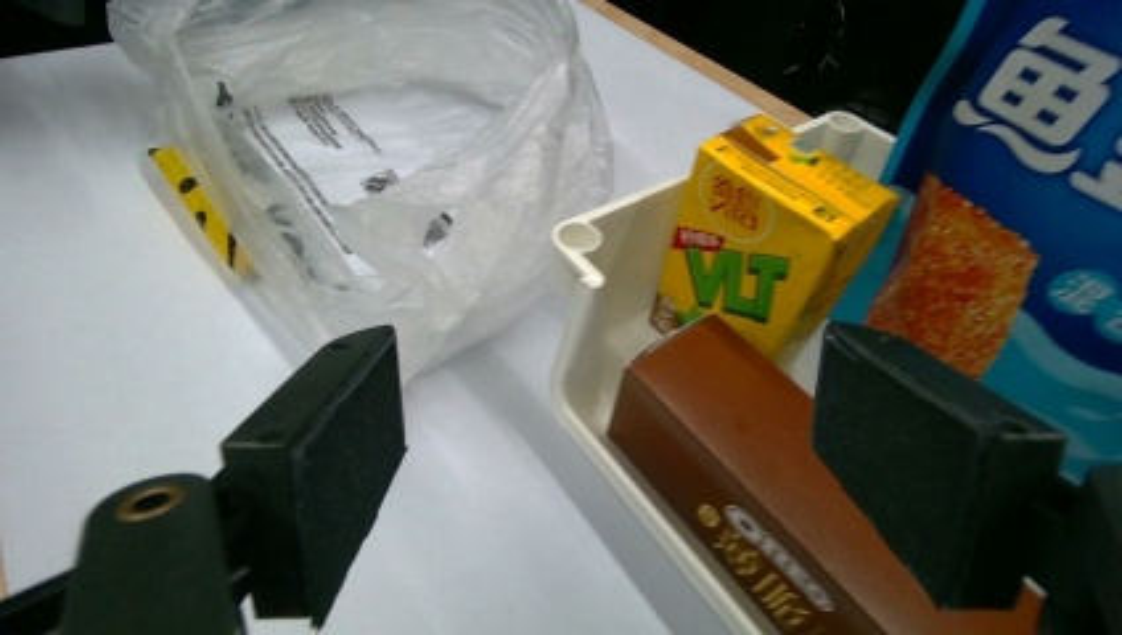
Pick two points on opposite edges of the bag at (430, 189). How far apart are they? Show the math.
Physical span ~ 21.3 cm
Endpoints: (202, 189), (609, 189)
Apparent span = 609 - 202 = 407 px
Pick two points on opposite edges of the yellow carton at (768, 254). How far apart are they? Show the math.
Physical span ~ 7.3 cm
Endpoints: (682, 203), (838, 297)
Apparent span = sqrt((838 - 682)**2 + (297 - 203)**2) = 182 px
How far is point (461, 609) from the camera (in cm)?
20.5
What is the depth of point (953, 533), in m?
0.066
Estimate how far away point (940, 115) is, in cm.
22.1
